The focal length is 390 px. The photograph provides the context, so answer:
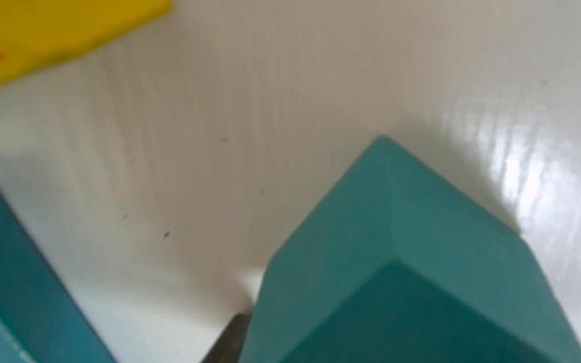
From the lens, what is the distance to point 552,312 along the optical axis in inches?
2.57

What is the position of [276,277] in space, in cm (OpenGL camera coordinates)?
(-0.2, -1.7, -8.2)

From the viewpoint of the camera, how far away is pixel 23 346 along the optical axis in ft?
0.320

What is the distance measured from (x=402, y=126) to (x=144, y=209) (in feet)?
0.188

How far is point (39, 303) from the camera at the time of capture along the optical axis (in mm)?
101

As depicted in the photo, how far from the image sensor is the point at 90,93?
0.076 m

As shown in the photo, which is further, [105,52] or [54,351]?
[54,351]

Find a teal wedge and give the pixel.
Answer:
[394,287]

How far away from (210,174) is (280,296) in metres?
0.027

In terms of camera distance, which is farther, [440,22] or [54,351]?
[54,351]

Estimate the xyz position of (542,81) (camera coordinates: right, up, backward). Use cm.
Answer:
(4.4, 1.6, -6.0)

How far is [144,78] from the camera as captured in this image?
73 mm

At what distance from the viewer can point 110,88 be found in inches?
2.96

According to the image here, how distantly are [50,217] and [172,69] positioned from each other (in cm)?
4.6

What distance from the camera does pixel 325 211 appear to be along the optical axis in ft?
0.250

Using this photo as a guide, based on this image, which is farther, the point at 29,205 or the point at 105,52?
the point at 29,205

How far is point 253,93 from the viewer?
0.071 metres
